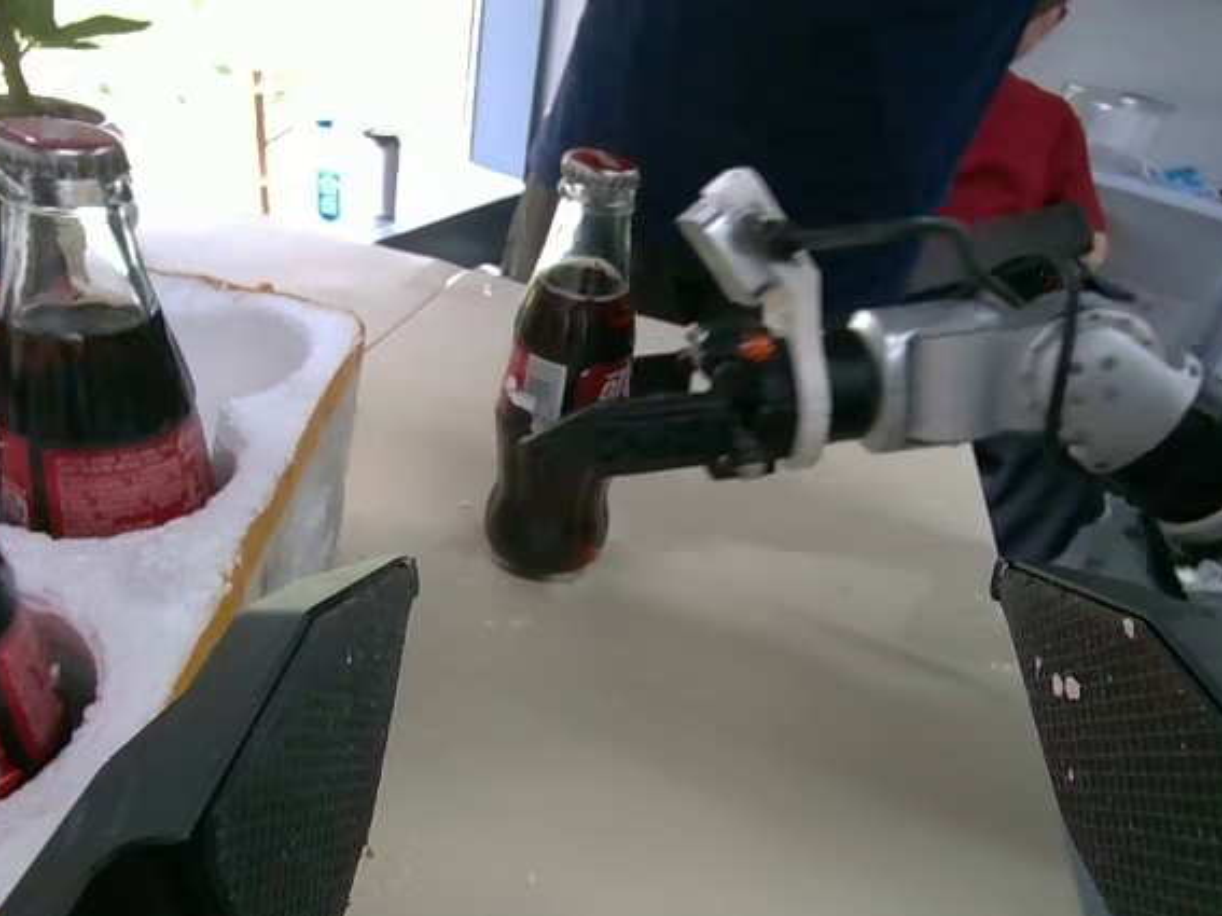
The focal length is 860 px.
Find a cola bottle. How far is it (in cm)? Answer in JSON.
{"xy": [574, 324], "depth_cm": 32.2}
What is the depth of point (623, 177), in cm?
30.5
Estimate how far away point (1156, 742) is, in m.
0.072
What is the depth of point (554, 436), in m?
0.339
